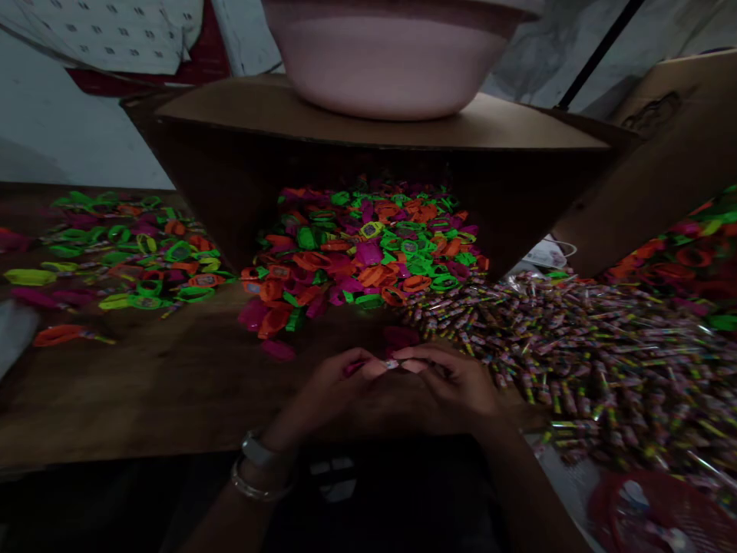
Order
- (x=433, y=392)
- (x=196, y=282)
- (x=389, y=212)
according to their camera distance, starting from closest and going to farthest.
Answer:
(x=433, y=392), (x=196, y=282), (x=389, y=212)

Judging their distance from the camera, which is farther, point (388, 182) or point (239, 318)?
point (388, 182)

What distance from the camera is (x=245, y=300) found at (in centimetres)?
48.1

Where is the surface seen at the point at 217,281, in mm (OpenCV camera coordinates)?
(-300, 12, 482)

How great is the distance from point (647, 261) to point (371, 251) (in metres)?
0.647

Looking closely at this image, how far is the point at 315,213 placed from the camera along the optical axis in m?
0.547

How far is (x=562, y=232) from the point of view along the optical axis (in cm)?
79.4

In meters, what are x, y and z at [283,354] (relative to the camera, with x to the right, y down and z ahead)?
(-0.135, 0.165, 0.386)

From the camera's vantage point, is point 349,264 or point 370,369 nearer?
point 370,369

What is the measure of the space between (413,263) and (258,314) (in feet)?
1.017

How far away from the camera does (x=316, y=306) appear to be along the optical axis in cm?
45.2

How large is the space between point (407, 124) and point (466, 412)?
18.75 inches

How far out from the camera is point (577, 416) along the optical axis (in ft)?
1.113

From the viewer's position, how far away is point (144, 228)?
0.630 m

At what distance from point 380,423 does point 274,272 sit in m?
0.376

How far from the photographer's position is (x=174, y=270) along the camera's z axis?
1.596 ft

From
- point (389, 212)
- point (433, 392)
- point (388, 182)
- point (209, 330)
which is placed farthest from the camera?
point (388, 182)

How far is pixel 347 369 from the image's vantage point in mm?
265

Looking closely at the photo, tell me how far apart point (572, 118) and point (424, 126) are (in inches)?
8.67

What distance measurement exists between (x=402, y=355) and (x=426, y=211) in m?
0.483

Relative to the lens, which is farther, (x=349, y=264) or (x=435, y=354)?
(x=349, y=264)

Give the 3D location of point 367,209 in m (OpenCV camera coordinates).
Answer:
(-0.003, -0.223, 0.602)

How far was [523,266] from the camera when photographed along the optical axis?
0.618 meters
